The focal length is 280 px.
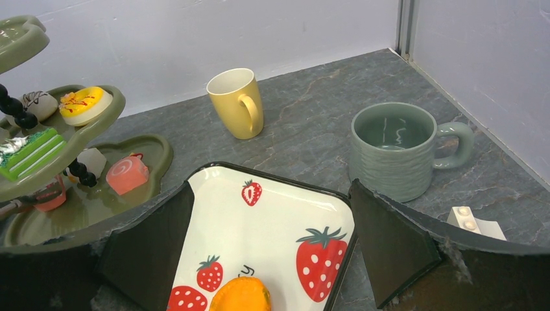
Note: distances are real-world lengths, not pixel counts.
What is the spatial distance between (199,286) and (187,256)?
1.79 inches

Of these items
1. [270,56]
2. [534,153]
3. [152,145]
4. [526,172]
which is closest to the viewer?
[526,172]

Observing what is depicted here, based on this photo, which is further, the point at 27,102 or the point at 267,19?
the point at 267,19

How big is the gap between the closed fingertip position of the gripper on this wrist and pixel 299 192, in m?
0.228

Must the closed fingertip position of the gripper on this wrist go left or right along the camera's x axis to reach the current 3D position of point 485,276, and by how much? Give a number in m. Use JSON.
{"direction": "right", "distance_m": 0.043}

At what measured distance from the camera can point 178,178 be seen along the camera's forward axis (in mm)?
463

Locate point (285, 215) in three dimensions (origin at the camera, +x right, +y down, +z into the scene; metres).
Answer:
(0.015, 0.075, 0.359)

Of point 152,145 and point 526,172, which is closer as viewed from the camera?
point 526,172

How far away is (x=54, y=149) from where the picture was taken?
1.076 ft

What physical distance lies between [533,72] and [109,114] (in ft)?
1.828

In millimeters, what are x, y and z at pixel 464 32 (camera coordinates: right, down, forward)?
(312, -205, 456)

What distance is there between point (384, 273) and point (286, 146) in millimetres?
361

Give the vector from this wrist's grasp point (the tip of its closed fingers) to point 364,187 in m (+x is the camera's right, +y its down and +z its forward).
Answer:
(0.044, -0.002, -0.019)

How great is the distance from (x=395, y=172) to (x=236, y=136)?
281mm

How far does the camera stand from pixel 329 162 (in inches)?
16.22

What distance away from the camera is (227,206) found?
39.1 cm

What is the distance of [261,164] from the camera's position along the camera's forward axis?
0.441 metres

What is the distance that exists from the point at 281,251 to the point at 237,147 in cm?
21.7

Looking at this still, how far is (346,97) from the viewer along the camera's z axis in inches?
20.46

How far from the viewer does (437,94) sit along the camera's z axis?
1.530 ft

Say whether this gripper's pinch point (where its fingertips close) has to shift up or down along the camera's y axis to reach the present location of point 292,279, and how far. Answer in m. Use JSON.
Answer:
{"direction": "down", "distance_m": 0.115}

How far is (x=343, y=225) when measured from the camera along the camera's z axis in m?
0.328

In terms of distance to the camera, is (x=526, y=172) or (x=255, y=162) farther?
(x=255, y=162)

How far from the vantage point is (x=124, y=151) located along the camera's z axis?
1.819 feet

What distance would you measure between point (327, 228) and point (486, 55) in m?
0.362

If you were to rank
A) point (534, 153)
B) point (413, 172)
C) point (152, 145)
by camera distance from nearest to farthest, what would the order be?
1. point (413, 172)
2. point (534, 153)
3. point (152, 145)

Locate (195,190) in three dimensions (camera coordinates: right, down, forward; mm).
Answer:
(-118, 52, 425)
